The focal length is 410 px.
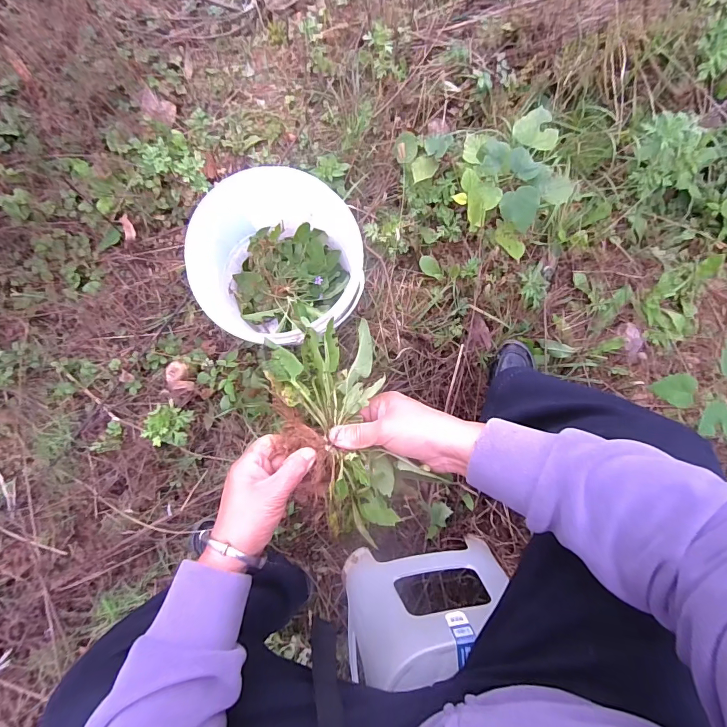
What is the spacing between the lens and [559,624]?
37.9cm

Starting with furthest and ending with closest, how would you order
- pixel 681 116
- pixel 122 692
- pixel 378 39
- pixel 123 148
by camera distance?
pixel 123 148 > pixel 378 39 > pixel 681 116 > pixel 122 692

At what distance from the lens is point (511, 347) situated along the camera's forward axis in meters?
0.814

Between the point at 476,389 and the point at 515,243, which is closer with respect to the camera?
the point at 515,243

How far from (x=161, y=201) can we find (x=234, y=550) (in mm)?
876

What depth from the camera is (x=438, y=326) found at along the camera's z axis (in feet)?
2.584

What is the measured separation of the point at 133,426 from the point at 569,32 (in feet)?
3.799

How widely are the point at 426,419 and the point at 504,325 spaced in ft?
1.592

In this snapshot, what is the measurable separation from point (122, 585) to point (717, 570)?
0.925m

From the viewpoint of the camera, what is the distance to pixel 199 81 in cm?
103.6

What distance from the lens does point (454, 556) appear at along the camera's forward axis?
28.42 inches

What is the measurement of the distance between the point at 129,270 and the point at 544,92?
96.0cm

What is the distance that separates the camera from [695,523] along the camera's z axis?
0.266 metres

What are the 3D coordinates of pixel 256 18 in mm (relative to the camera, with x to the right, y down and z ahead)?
(-265, -861, 1045)

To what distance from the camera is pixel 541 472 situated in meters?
0.317

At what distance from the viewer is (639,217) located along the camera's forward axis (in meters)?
0.857

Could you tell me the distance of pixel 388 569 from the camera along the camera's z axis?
67.7cm

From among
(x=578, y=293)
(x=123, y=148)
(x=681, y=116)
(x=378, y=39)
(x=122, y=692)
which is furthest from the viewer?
(x=123, y=148)

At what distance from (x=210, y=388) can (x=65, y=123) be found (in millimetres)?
719

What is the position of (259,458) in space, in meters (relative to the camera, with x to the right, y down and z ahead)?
(-0.100, 0.093, 0.396)

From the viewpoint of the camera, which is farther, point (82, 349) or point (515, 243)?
point (82, 349)

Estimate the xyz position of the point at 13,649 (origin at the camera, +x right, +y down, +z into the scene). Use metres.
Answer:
(-0.660, 0.542, 0.769)

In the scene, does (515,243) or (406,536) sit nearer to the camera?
(515,243)
